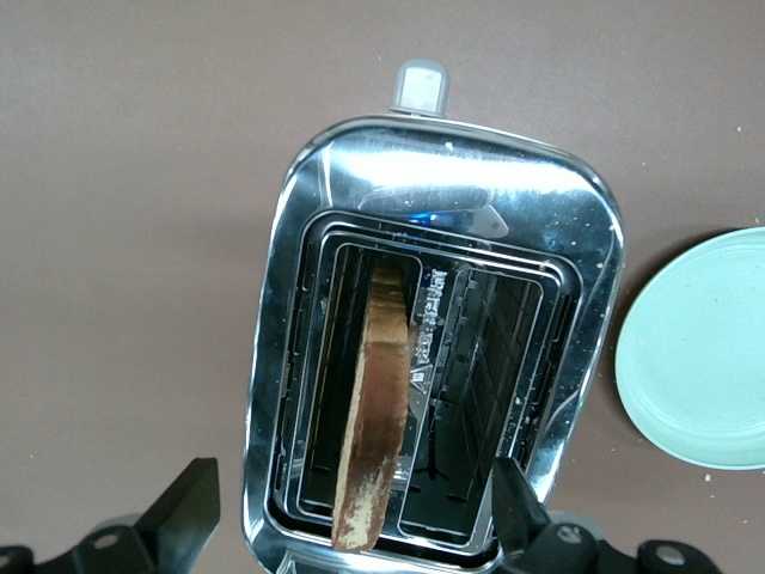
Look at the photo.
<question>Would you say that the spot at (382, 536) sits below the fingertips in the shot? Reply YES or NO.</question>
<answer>YES</answer>
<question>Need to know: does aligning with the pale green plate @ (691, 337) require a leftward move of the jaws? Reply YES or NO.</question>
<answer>NO</answer>
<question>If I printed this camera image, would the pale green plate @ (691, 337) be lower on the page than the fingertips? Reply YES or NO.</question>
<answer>NO</answer>
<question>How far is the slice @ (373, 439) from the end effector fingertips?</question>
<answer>1.1 centimetres</answer>
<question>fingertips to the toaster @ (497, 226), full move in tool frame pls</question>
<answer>right: 5.5 centimetres, up: 8.6 centimetres, forward: 3.0 centimetres</answer>
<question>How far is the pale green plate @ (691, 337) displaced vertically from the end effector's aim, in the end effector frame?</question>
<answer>up: 0.7 centimetres</answer>
